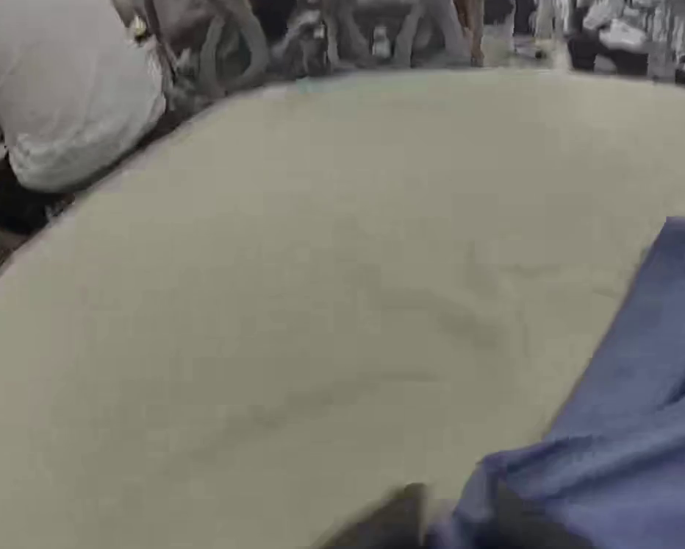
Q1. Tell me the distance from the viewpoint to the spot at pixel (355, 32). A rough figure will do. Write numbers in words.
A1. One hundred twenty-two centimetres.

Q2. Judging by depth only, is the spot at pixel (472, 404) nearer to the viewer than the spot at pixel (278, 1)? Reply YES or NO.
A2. YES.

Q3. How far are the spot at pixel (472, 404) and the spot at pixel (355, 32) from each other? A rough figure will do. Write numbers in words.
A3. One hundred thirty-two centimetres.

